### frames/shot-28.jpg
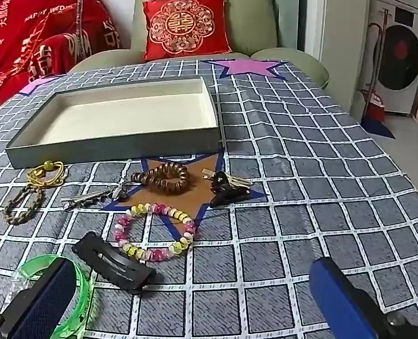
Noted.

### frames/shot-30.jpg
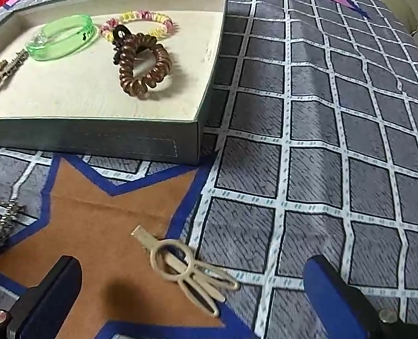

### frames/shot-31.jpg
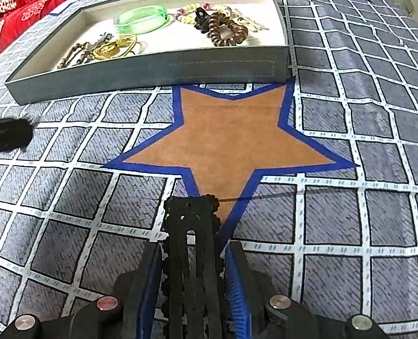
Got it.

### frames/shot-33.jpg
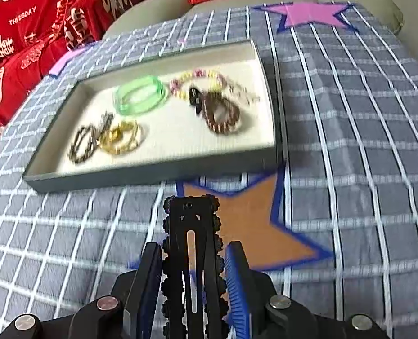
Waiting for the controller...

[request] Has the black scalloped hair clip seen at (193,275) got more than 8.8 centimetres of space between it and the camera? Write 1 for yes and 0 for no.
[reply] 1
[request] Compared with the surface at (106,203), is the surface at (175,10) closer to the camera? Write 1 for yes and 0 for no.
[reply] 0
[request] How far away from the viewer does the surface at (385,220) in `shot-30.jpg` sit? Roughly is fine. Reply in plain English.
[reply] 14 centimetres, roughly.
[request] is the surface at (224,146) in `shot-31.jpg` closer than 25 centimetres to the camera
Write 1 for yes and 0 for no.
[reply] 1
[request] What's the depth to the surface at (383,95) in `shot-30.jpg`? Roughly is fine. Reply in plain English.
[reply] About 20 centimetres.
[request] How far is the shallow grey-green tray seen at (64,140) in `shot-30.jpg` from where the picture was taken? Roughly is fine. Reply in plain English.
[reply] Depth: 15 centimetres.
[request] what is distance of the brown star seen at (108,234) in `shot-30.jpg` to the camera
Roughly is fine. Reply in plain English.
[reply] About 13 centimetres from the camera.
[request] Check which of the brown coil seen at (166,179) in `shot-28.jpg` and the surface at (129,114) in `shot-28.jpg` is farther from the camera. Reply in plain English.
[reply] It would be the surface at (129,114) in `shot-28.jpg`.
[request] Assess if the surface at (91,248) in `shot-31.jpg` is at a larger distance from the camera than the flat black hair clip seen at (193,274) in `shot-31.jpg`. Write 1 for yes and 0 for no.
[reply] 1
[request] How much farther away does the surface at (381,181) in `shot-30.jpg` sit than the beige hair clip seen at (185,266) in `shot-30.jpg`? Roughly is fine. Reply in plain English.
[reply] 3 centimetres.
